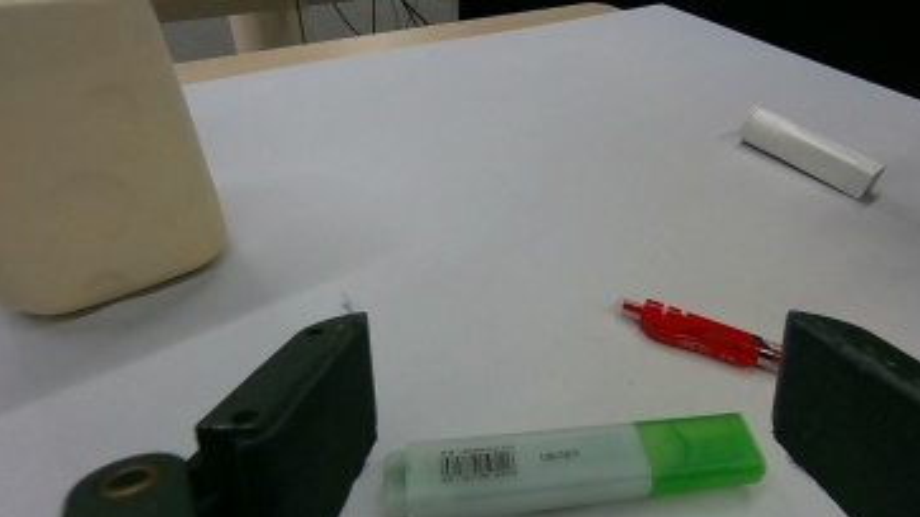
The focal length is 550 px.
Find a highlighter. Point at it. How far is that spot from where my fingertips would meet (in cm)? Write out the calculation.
Where the fingertips would meet: at (578, 341), depth ≈ 11.4 cm
Highlighter: at (475, 477), depth ≈ 16.8 cm
Ahead = object depth - fingertip depth = 16.8 - 11.4 = 5.4 cm
Right of the fingertips ≈ -2.7 cm
Down from the fingertips ≈ 4.5 cm
Straight-line distance = √(ahead² + right² + down²) = √(5.4² + (-2.7)² + 4.5²) = 7.5 cm
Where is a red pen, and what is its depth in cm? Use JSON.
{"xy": [672, 325], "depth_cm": 23.2}
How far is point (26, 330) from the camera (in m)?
0.206
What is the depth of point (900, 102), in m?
0.479
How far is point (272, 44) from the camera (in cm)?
171.2
